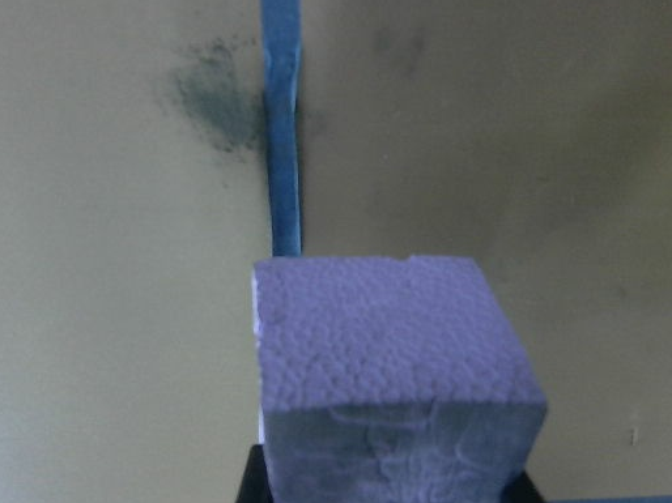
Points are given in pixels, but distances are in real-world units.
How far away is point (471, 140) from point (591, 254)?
6.0 centimetres

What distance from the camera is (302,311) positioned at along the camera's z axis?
0.138 metres

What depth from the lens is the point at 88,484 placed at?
0.246 metres

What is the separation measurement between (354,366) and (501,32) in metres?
0.097

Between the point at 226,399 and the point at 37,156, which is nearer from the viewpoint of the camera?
the point at 37,156

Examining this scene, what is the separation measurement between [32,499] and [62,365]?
0.079 m

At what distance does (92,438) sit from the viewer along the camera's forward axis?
232 mm

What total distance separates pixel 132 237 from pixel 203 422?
0.083 m

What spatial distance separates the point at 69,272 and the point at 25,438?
83mm

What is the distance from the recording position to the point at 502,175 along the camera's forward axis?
0.181m

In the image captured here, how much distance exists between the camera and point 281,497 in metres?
0.122

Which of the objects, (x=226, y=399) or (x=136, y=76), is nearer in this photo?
(x=136, y=76)

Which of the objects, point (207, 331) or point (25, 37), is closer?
point (25, 37)

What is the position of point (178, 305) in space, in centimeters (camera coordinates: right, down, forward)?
(-5.2, 1.8, 20.1)

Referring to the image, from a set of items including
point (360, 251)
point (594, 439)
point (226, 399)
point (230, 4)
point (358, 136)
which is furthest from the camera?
point (594, 439)

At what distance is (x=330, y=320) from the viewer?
13.5 cm

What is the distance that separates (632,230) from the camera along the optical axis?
0.637ft

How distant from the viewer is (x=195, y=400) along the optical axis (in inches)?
8.83

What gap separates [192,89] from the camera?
0.536ft

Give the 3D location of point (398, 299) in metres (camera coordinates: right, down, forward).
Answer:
(0.015, 0.011, 0.143)

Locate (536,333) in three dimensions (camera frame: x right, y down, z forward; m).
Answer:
(0.071, 0.029, 0.215)

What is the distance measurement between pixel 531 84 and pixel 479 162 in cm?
2.6

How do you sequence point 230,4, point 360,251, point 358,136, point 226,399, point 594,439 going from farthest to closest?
point 594,439 > point 226,399 > point 360,251 > point 358,136 > point 230,4
